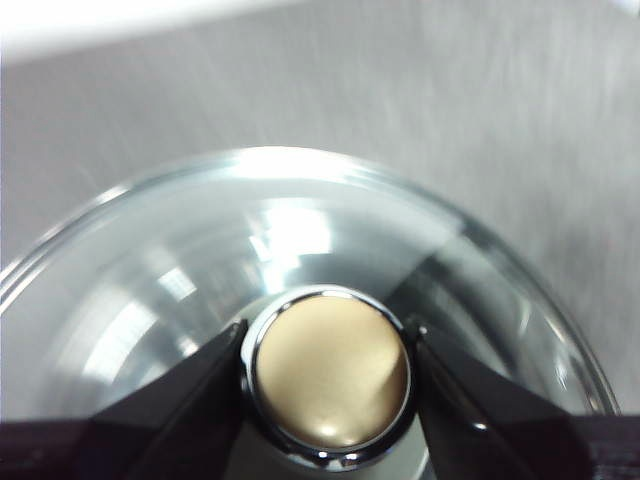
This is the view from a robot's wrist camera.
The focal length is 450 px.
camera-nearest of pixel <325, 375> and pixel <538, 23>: Pixel <325, 375>
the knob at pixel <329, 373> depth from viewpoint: 0.101 metres
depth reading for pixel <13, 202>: 0.430 metres
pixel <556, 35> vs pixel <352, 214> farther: Pixel <556, 35>
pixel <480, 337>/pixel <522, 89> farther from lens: Pixel <522, 89>
